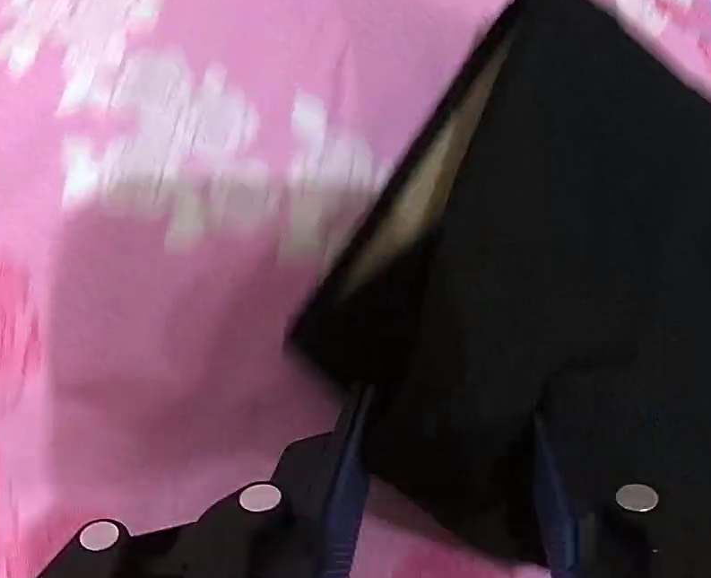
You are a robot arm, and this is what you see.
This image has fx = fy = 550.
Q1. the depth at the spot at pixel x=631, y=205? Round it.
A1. 6 inches.

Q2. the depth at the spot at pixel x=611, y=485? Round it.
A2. 3 inches.

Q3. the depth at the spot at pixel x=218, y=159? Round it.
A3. 6 inches.

